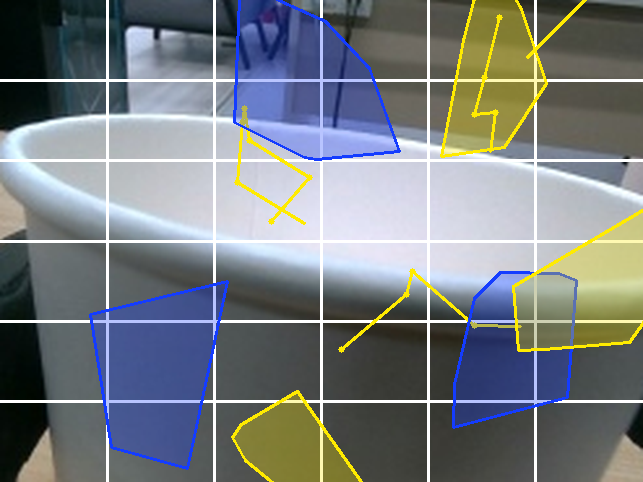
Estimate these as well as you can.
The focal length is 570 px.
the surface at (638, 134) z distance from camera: 1.47 metres.
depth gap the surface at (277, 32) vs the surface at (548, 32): 2.25 metres.
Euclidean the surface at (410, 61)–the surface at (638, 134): 0.60 metres.
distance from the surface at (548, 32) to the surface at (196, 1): 2.18 metres.
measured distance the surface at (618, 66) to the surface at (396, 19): 0.54 metres.
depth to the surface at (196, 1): 2.98 metres.
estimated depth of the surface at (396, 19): 1.36 metres.
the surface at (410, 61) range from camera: 1.41 metres.
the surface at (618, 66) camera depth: 1.39 metres.
